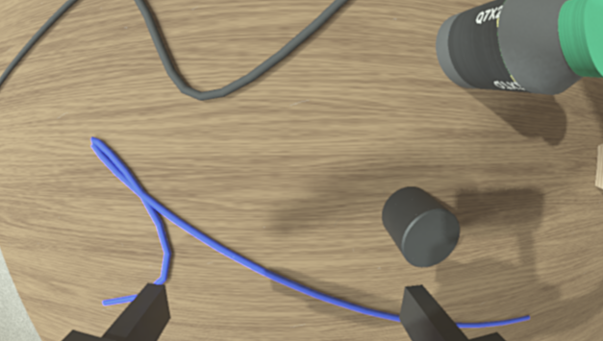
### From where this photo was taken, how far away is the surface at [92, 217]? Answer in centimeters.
I'd say 17.6 cm.

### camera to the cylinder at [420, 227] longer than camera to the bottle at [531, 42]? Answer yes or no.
Yes

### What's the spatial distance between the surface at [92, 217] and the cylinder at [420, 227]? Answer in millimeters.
About 206 mm.

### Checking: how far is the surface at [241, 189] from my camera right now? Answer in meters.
Around 0.175 m.

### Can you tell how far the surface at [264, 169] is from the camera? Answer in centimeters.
Its depth is about 17.3 cm.

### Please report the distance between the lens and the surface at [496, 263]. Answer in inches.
The camera is 7.9 in from the surface at [496, 263].

